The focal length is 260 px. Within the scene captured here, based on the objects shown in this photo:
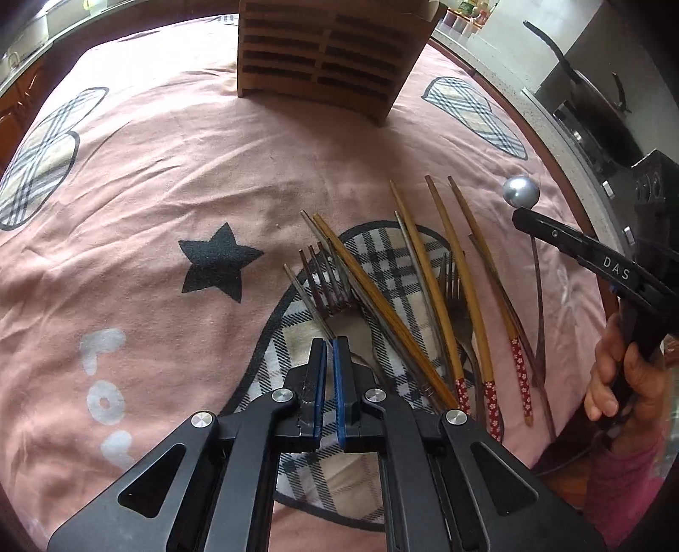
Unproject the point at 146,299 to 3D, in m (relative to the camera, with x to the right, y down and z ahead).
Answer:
(-0.095, 0.011, 0.115)

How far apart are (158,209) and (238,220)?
0.173 feet

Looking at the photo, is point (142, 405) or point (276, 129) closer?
point (142, 405)

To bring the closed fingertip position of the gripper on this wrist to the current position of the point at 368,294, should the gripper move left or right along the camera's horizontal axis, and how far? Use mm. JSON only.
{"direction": "right", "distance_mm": 24}

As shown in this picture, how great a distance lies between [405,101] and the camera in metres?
0.248

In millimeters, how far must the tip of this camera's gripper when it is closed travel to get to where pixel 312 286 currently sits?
34

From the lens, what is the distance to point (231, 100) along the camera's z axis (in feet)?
0.598

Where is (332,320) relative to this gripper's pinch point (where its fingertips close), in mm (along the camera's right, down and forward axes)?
(3, -12, 9)

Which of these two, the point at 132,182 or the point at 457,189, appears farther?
the point at 457,189

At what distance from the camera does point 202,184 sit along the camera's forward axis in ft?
0.475

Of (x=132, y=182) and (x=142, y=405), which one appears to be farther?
(x=132, y=182)

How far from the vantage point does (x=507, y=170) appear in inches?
9.74

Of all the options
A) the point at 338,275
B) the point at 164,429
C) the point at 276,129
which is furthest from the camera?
the point at 276,129

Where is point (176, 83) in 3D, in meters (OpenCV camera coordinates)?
(-0.155, -0.201, 0.180)

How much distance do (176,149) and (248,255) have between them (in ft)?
0.346

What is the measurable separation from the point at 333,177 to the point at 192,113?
136mm

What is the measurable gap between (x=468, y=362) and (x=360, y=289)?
0.089 m

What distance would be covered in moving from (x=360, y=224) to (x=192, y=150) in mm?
131

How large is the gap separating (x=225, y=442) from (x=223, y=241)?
106mm

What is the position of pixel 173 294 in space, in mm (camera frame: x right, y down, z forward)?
(-80, 8, 120)

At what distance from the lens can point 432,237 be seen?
6.83 inches

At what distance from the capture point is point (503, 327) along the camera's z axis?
168mm

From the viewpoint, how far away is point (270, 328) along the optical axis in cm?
13.1

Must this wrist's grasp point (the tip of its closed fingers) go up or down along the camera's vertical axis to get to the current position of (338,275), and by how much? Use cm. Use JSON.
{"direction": "up", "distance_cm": 3.6}

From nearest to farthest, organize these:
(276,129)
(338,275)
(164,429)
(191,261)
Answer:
(164,429)
(191,261)
(338,275)
(276,129)

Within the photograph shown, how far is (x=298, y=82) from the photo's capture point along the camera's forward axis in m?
0.179

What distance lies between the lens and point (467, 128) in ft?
0.862
